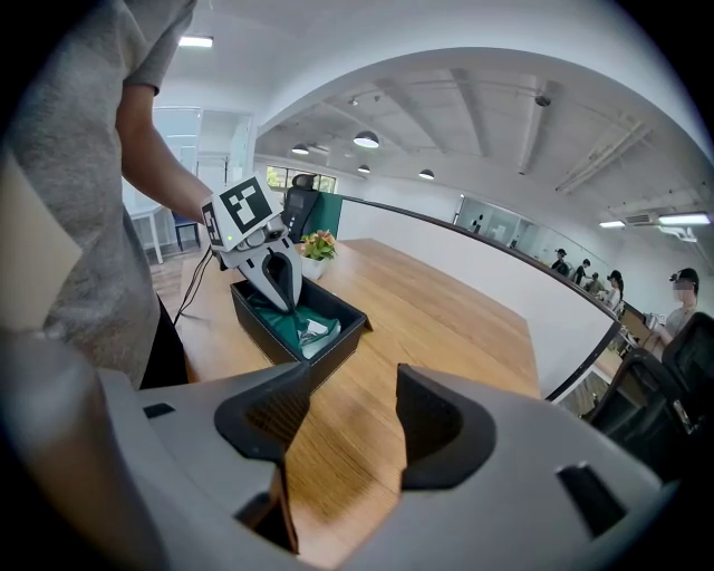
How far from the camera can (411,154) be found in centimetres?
496.8

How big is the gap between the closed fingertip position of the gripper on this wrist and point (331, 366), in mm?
152

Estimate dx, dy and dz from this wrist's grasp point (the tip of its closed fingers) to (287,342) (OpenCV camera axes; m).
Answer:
(-0.081, 0.021, 0.085)

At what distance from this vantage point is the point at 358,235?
1247mm

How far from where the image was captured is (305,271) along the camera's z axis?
49.9 cm

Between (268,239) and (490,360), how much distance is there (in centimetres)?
54.6

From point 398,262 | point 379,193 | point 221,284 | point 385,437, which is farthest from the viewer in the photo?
point 379,193

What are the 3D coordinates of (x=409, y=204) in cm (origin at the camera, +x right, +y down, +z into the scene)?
(189.2, -288.3, 575.1)

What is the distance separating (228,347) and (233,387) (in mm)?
256

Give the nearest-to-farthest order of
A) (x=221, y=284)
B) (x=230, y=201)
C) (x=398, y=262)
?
(x=230, y=201) → (x=221, y=284) → (x=398, y=262)

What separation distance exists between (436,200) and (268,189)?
6.307m

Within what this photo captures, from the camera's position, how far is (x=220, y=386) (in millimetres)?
61

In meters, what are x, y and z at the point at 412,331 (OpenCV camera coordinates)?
(0.132, 0.121, 0.396)

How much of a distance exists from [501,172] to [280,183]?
265.30 inches

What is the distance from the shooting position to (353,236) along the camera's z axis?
1289 mm

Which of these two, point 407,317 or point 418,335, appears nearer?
point 418,335

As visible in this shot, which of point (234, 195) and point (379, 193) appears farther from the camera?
point (379, 193)

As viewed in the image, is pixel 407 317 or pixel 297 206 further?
pixel 297 206

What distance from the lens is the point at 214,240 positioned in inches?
6.75

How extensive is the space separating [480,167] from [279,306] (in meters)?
6.437

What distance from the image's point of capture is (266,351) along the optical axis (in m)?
0.244

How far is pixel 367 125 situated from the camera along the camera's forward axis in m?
3.727

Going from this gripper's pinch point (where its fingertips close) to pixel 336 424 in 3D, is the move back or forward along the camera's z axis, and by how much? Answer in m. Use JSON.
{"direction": "forward", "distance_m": 0.084}

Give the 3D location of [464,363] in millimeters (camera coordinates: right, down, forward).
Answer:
(244, 185, 330)

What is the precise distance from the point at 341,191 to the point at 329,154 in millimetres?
1353

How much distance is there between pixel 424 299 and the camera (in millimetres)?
551

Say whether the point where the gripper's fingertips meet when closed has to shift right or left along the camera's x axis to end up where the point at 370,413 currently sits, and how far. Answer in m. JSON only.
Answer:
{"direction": "right", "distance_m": 0.025}
